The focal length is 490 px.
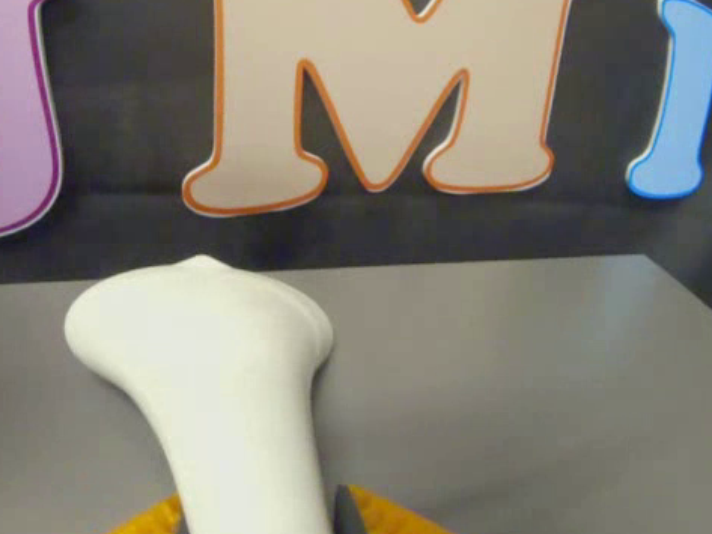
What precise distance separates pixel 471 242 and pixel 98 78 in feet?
1.262

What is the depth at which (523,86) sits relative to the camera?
405mm

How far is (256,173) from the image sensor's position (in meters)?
0.389

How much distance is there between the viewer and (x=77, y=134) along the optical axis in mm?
333

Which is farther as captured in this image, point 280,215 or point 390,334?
point 280,215

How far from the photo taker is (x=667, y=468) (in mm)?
174

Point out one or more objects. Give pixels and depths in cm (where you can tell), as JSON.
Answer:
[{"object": "white garment steamer", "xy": [229, 430]}, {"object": "grey sheet", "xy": [584, 414], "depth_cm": 20.4}]

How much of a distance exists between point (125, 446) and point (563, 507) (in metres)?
0.174

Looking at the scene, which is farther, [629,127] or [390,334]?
[629,127]

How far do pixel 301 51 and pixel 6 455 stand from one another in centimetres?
34.9

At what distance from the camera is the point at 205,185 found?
1.263 feet

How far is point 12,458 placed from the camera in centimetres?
14.5

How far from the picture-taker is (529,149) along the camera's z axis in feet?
1.464

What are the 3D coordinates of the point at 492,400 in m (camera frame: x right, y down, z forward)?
(0.063, 0.067, 0.209)

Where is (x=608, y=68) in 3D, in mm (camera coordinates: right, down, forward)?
(265, -232, 416)

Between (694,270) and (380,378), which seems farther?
(694,270)

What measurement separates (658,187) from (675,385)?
0.406 m

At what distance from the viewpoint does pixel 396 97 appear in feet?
1.251
